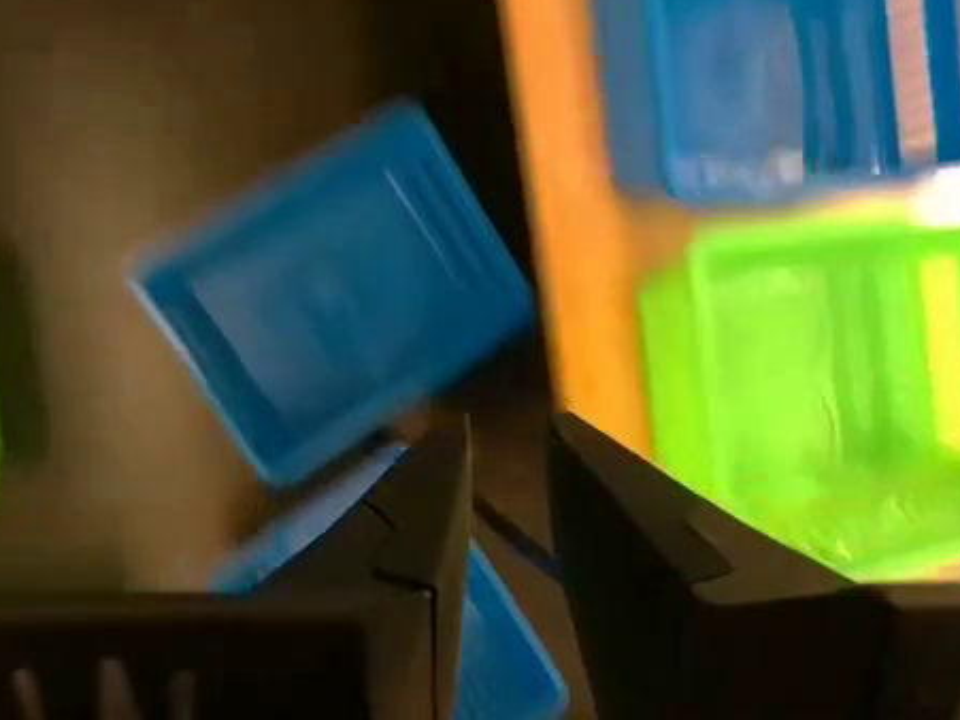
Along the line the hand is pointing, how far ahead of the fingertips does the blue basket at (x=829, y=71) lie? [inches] 7.3 in in the pointing direction.
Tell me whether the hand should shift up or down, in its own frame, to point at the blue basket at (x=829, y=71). To aim directly at the blue basket at (x=829, y=71), the end effector must shift, in its own frame, up.
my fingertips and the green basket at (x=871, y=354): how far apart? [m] About 0.226 m.
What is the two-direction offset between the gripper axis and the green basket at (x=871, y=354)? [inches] It's 6.0 in right and 1.8 in down in the gripper's frame.
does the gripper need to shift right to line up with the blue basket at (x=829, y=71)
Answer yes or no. Yes
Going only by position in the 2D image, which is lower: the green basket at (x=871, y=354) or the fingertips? In the 2D image, the fingertips appear lower than the green basket at (x=871, y=354).
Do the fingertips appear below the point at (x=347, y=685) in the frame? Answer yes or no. No.
